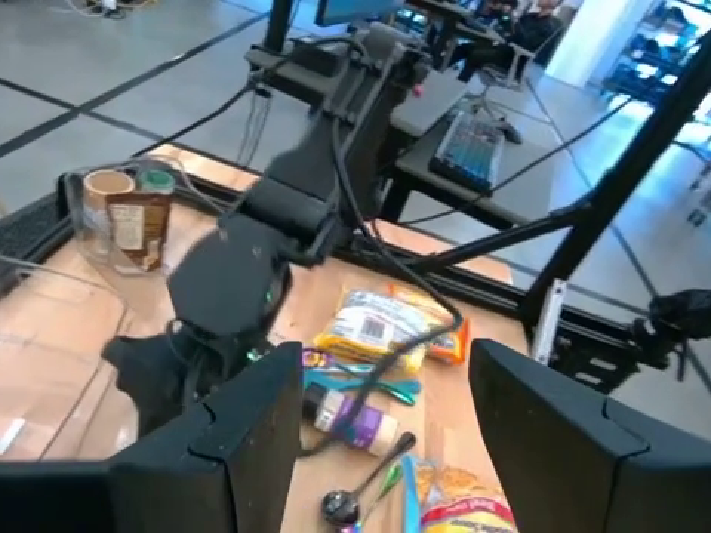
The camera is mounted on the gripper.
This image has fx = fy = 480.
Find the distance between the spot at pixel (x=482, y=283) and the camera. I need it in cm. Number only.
88.7

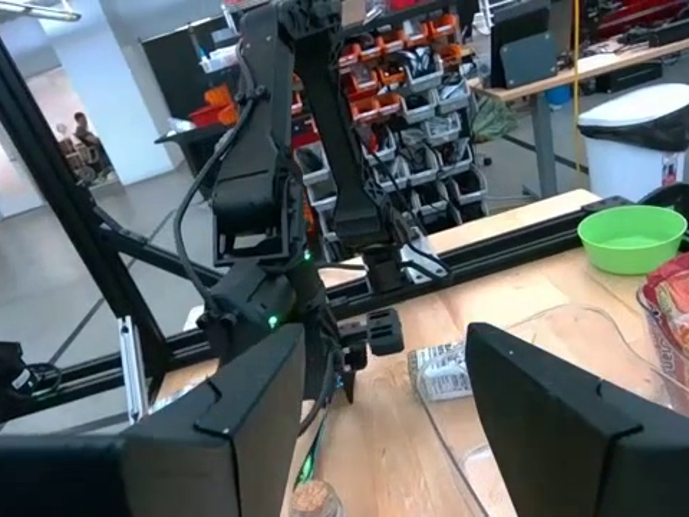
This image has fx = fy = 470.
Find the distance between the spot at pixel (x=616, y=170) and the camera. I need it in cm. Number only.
196.4

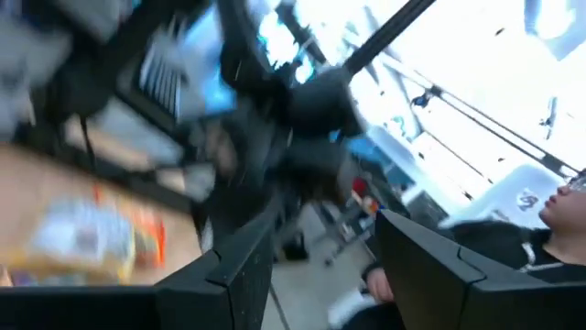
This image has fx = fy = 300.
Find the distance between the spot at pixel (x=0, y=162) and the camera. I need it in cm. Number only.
44.5

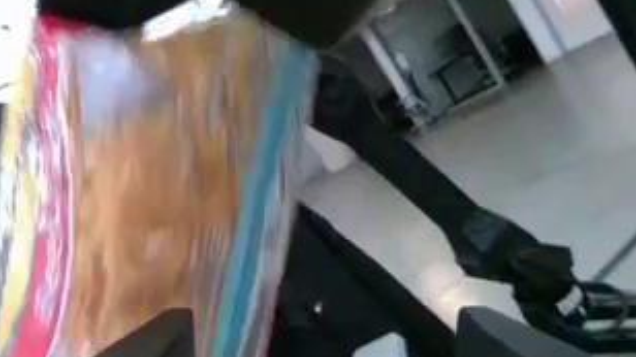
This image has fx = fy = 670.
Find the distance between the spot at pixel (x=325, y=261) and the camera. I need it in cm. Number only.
126.6

